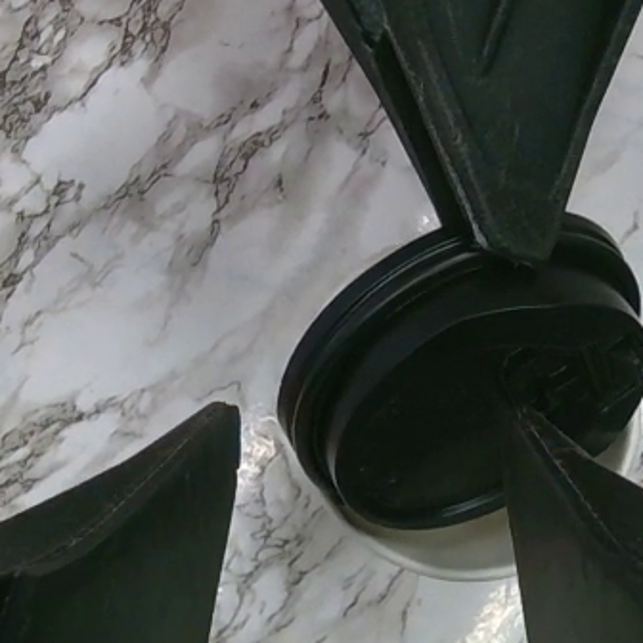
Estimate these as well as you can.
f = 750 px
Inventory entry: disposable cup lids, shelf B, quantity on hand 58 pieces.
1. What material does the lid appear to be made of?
Plastic.
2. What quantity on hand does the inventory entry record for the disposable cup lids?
The entry records 58 pieces on hand.
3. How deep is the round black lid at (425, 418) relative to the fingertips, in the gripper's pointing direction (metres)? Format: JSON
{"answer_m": 0.006}
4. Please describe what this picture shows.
Three dark gripper fingers surround a round black lid that rests tilted over a white, round-rimmed object on a marble-patterned surface.
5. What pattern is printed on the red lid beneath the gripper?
The lid is black, not red.
